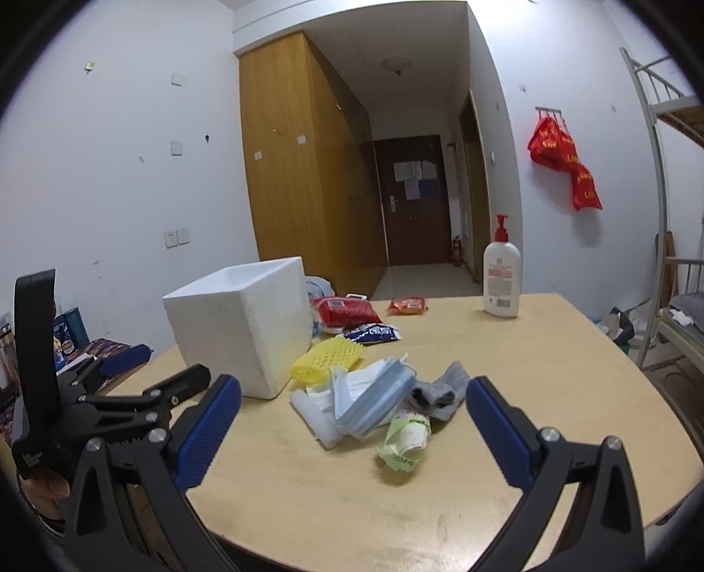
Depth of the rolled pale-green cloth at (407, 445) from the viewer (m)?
0.21
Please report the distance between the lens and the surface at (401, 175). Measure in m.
3.83
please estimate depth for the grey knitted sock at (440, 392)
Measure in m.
0.26
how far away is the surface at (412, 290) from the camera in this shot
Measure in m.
3.09
